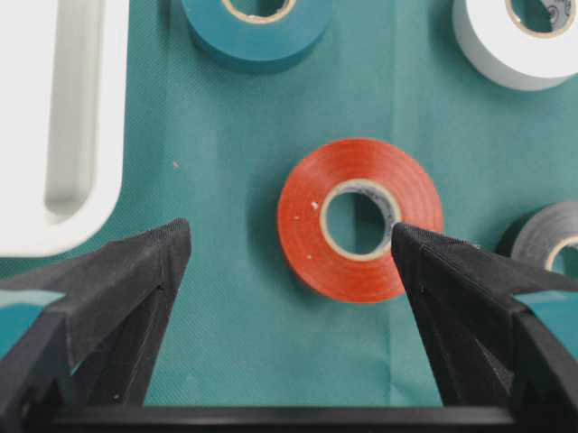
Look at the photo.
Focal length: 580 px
(1) How far is the spot at pixel (x=519, y=59) from where the picture was taken in inches? A rough figure will do. Tell me briefly.
Solution: Somewhere near 11 inches.
(2) Which is closest to the camera between the spot at pixel (x=406, y=394) and the spot at pixel (x=456, y=386)? Tell me briefly.
Solution: The spot at pixel (x=456, y=386) is in front.
(3) How much distance lies between the spot at pixel (x=131, y=114) and the spot at pixel (x=480, y=72), point to point in inches? A rough figure will do. Tell me briefly.
Solution: roughly 7 inches
(4) is the camera less than 5 inches away from the spot at pixel (x=298, y=195)
Yes or no?
Solution: No
(5) Estimate the real-world distance between the spot at pixel (x=519, y=59) and the spot at pixel (x=237, y=214). Use inches. A rough figure will do. Tell me briefly.
Solution: That's roughly 6 inches.
(6) If I'm looking through this camera, how far away is the spot at pixel (x=131, y=114) in inches? A rough figure will do. Tell me briefly.
Solution: The depth is 11 inches.
(7) Give me the range from the camera to the spot at pixel (x=480, y=72). Use inches. A rough figure will do. Tell me briefly.
Solution: It's roughly 11 inches from the lens.
(8) Could you work out the distance between the spot at pixel (x=406, y=394) and the spot at pixel (x=298, y=195) in inches? A rough figure will do. Tell me briefly.
Solution: Around 4 inches.
